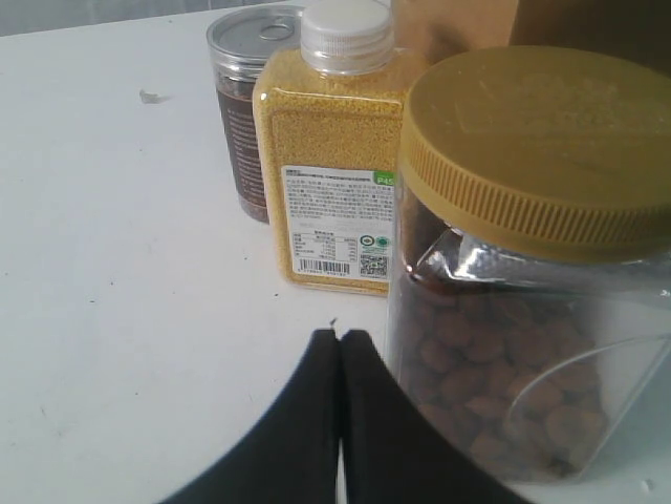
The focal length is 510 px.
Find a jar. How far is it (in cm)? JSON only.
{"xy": [524, 315], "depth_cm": 15.3}
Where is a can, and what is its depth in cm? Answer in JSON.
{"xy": [240, 116], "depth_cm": 29.9}
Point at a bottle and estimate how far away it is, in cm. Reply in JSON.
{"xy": [330, 179], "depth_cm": 24.5}
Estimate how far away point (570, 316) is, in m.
0.15
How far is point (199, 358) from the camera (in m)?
0.28
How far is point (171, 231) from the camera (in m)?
0.35
